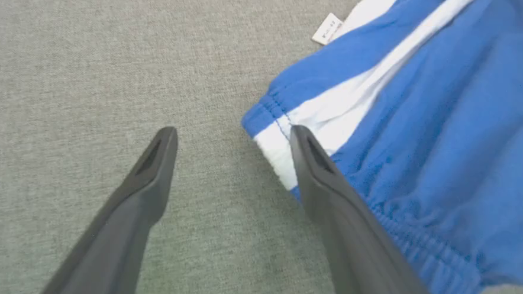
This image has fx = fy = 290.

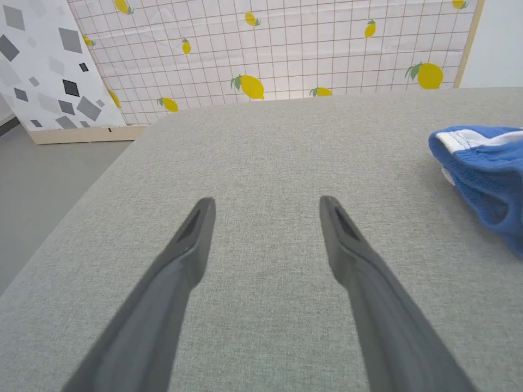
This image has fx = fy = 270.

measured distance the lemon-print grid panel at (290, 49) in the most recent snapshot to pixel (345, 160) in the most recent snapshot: 68.9 centimetres
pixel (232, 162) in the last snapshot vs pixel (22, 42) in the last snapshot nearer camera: pixel (232, 162) in the last snapshot
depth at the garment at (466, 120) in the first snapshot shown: 15.4 centimetres
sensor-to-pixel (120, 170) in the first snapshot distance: 13.4 centimetres
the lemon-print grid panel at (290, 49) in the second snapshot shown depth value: 82.3 centimetres
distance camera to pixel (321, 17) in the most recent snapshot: 75.5 centimetres
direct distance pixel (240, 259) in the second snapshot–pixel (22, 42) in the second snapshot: 125.8 centimetres
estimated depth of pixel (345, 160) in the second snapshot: 28.5 centimetres
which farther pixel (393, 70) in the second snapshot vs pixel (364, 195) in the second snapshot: pixel (393, 70) in the second snapshot
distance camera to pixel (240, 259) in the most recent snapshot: 22.0 centimetres
